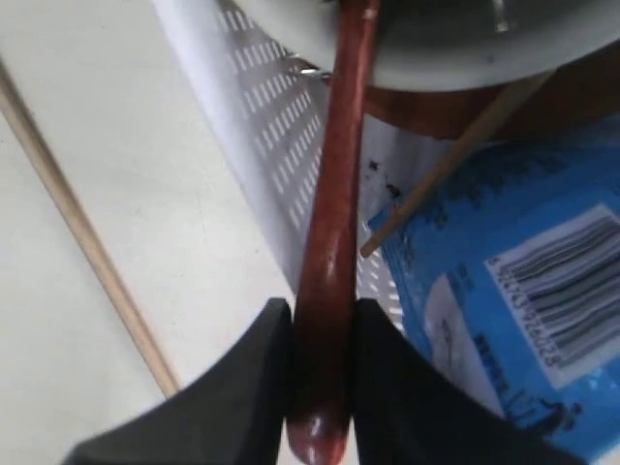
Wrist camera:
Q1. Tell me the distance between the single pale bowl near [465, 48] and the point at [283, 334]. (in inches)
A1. 2.8

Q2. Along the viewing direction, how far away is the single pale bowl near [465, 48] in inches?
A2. 4.0

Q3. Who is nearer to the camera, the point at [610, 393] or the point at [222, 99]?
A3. point at [610, 393]

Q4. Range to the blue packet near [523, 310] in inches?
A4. 3.7

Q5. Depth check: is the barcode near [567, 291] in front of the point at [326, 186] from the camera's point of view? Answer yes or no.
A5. yes

